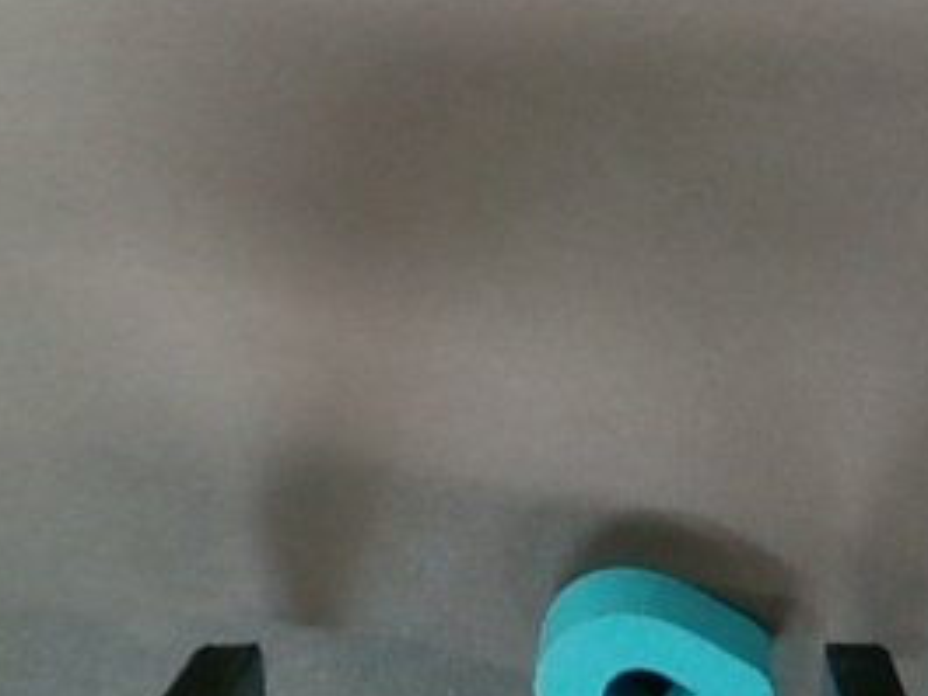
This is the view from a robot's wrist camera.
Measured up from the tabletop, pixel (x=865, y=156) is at 0 centimeters.
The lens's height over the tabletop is 13 centimeters.
